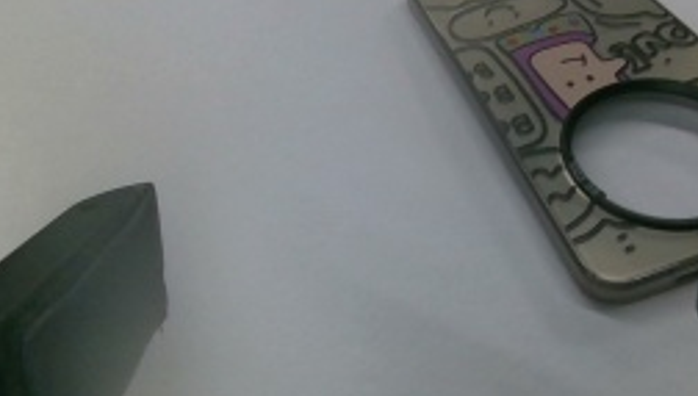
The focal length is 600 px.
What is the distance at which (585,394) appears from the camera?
14.5 centimetres

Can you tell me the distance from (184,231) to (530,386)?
11.8 centimetres

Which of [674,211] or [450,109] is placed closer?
[674,211]

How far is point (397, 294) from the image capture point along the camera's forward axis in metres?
0.172

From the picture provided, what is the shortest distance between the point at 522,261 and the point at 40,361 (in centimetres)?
13.4

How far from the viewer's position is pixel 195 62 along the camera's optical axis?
0.260 metres

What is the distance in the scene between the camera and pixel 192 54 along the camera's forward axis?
0.264 metres

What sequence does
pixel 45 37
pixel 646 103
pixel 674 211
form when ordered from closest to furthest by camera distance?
1. pixel 674 211
2. pixel 646 103
3. pixel 45 37

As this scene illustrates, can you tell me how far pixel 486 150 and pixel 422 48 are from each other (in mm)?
61

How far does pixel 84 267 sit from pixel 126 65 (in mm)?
215

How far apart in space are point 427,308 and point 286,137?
0.087 metres

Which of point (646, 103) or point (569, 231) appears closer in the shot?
point (569, 231)

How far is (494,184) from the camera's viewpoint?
0.190 metres

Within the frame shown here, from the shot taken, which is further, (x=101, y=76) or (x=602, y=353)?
(x=101, y=76)

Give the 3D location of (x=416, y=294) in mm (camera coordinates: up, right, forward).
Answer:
(-27, 19, 171)

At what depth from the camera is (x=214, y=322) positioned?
0.582 feet

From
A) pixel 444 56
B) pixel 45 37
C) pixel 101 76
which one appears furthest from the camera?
pixel 45 37

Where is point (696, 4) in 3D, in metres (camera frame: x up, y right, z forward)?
(0.076, 0.136, 0.225)

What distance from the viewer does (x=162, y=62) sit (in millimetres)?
264

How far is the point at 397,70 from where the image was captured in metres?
0.233

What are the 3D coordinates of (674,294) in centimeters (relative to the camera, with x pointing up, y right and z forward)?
(-2.6, 8.6, 15.6)

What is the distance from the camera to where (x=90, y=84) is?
0.861 feet

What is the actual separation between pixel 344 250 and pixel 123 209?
10.4 cm
